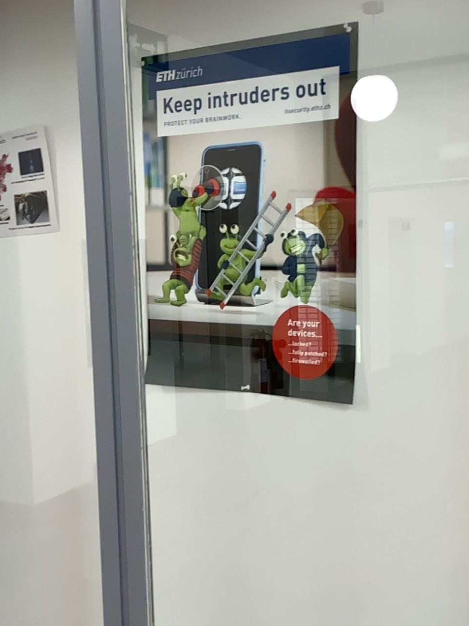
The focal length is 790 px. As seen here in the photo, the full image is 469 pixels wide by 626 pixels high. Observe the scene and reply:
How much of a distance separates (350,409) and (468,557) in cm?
29

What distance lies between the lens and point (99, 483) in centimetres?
105

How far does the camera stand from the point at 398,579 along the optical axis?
4.10 ft

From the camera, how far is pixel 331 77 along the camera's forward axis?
4.04ft

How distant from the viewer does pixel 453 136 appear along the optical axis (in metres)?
1.14

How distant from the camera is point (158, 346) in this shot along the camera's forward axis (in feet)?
4.79

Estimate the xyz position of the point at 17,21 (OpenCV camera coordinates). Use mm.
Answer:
(-425, -572, 1560)

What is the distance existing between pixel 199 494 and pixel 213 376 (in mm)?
226

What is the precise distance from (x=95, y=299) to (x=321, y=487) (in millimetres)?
536

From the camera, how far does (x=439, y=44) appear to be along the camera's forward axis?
3.74ft

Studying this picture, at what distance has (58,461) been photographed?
164 cm

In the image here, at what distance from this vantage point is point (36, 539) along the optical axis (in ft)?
5.52

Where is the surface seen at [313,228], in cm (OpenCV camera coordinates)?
(13, -14, 127)

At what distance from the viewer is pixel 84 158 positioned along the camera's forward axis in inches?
39.9

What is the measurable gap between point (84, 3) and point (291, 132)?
16.3 inches

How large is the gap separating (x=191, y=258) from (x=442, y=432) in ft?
1.74

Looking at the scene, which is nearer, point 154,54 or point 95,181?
point 95,181

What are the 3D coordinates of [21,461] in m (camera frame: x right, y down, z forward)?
(-0.45, 0.31, 1.68)

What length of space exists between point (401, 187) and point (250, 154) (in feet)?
0.90
